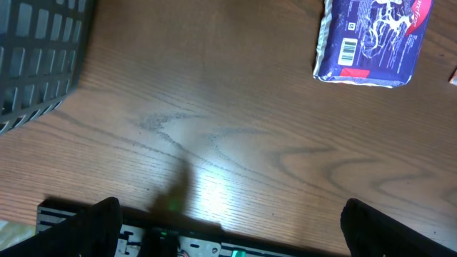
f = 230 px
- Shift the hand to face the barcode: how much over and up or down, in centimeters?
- Right 15.3 cm; up 4.2 cm
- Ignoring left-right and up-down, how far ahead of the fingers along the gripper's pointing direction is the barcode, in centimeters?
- 24.0 cm
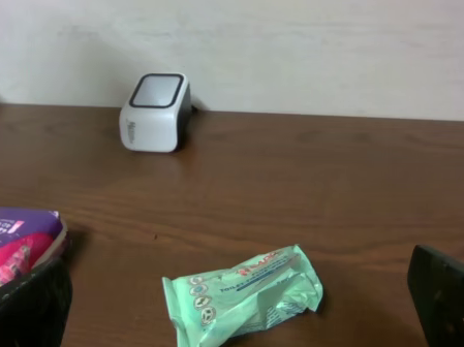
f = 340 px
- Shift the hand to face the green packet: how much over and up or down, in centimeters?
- Left 0.4 cm; down 12.5 cm
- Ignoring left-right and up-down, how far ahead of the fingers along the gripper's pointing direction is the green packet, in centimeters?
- 10.6 cm
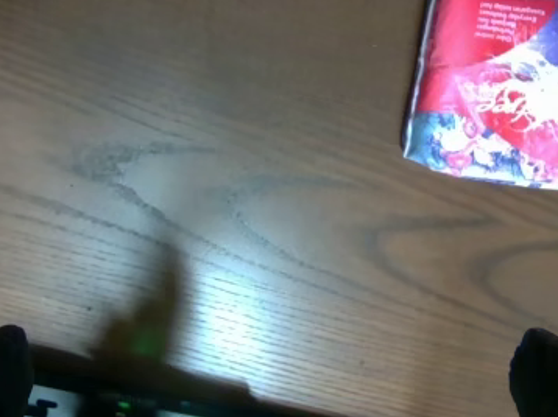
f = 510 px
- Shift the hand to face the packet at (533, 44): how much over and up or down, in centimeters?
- Right 15.8 cm; up 1.2 cm
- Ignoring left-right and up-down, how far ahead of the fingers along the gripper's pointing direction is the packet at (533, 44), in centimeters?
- 23.3 cm
